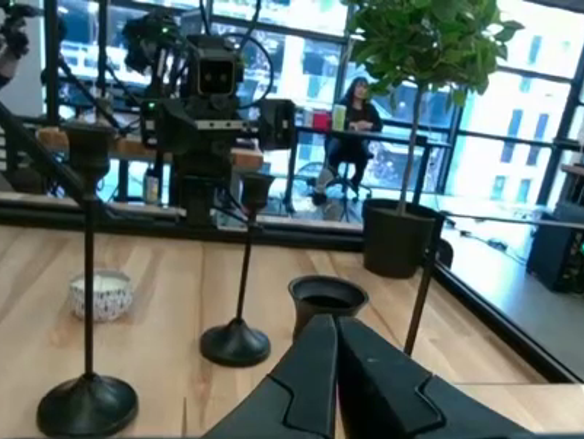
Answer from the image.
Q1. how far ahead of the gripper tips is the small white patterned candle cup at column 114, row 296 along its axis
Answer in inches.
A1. 12.9 inches

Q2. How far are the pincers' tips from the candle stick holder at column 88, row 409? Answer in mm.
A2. 288 millimeters

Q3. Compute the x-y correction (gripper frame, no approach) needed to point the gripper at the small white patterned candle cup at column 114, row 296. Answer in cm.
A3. 19.5 centimeters to the left, 14.2 centimeters down

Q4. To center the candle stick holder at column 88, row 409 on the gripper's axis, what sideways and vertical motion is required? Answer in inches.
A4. 6.3 inches to the left, 6.3 inches down

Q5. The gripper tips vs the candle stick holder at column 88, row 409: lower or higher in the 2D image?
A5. higher

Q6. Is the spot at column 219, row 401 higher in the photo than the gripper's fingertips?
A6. no

